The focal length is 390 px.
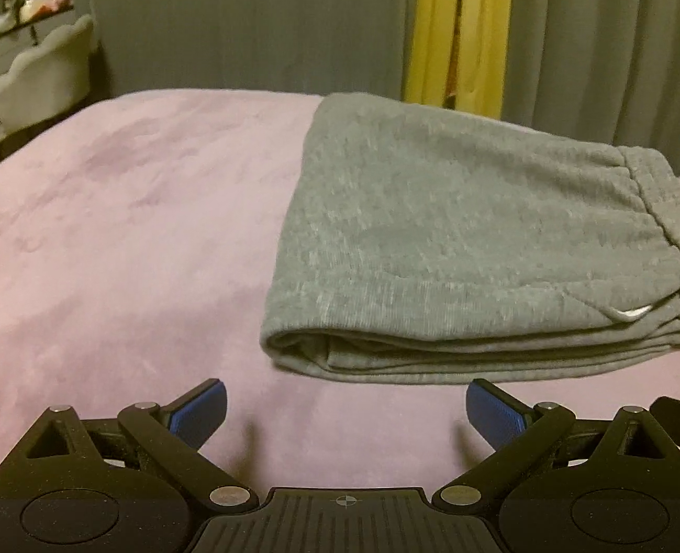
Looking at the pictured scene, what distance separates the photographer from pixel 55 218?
318mm

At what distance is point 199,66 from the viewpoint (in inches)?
47.64

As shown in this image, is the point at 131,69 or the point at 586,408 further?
the point at 131,69

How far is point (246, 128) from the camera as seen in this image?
440 mm

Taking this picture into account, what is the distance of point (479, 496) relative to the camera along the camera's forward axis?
0.196ft

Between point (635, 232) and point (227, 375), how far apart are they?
0.801ft

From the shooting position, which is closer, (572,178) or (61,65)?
(572,178)

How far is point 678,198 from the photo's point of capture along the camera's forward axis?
7.31 inches

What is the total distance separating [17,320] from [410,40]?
1156mm

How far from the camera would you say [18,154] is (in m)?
0.45

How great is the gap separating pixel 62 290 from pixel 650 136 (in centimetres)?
160.8

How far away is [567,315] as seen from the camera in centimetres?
13.3

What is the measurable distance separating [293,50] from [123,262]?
3.577ft

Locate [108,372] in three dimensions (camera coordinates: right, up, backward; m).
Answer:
(-0.137, -0.055, -0.199)

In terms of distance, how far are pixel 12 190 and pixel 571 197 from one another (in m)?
0.59

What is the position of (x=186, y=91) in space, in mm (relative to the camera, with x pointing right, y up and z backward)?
(-253, 307, -566)

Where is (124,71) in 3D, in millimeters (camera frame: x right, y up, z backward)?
(-890, 854, -1296)

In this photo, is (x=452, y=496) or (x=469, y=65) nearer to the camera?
(x=452, y=496)

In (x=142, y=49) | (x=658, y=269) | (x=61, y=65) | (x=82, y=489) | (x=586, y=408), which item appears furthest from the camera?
(x=142, y=49)

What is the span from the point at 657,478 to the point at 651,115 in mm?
1501

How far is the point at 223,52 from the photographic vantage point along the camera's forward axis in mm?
1155

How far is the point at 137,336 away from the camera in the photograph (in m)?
0.22

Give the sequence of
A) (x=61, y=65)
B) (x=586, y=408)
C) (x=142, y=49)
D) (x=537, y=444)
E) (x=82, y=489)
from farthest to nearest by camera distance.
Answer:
1. (x=142, y=49)
2. (x=61, y=65)
3. (x=586, y=408)
4. (x=537, y=444)
5. (x=82, y=489)
